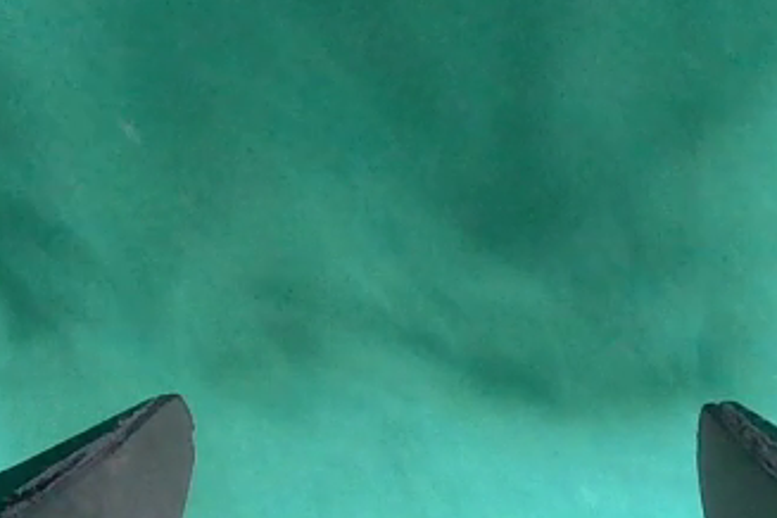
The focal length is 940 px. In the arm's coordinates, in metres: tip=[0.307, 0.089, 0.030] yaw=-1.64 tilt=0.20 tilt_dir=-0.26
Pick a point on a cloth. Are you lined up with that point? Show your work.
Cloth: pixel (447, 103)
Going straight down, the gripper lands at: (446, 354)
Gap right in the image ≈ 0.001 m
Gap up in the image ≈ 0.048 m
Image right, in the arm's axes = (cos(yaw), sin(yaw)) = (cos(-1.64), sin(-1.64)) = (-0.069, -0.998)
Image up, in the arm's axes = (-sin(yaw), cos(yaw)) = (0.998, -0.069)
Move = gap right * image right + gap up * image up = 0.001 * (-0.069, -0.998) + 0.048 * (0.998, -0.069) = (0.048, -0.004) m
Target = tip + move = (0.307, 0.089) + (0.048, -0.004) = (0.355, 0.085) m
Length of the move = sqrt(0.048^2 + (-0.004)^2) = 0.048 m
Lined up (within 0.02 m)? 0.048 >= 0.02, so no
